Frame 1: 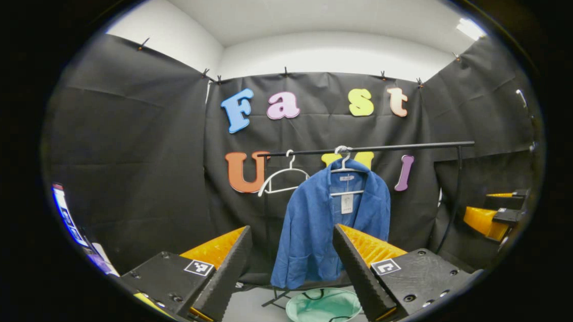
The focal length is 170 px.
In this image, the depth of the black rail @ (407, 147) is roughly 38.8 centimeters.
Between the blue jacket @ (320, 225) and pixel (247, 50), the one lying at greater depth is pixel (247, 50).
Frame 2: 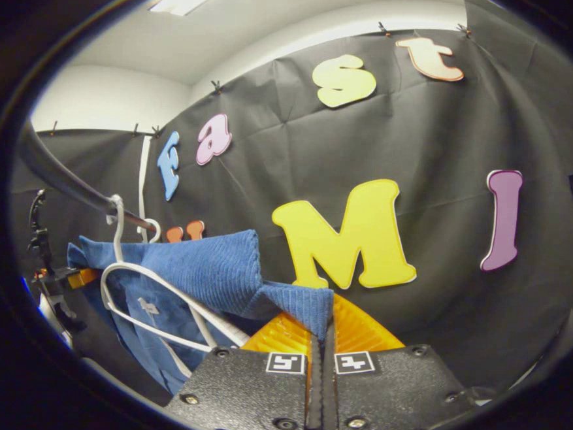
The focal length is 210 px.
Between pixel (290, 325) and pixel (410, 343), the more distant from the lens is pixel (410, 343).
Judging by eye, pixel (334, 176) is 54.4 centimeters from the camera.
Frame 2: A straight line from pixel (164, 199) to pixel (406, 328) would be 119.4 centimeters long.
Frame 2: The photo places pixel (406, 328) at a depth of 42.9 centimeters.
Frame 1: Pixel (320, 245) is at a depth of 48.9 centimeters.
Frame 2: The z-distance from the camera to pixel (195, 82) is 157.4 centimeters.
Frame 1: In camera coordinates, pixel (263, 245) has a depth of 100.1 centimeters.
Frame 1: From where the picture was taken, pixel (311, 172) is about 99.5 centimeters away.
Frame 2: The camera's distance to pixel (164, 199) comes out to 96.4 centimeters.
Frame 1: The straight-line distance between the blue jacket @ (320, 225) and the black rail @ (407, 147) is 39.7 centimeters.
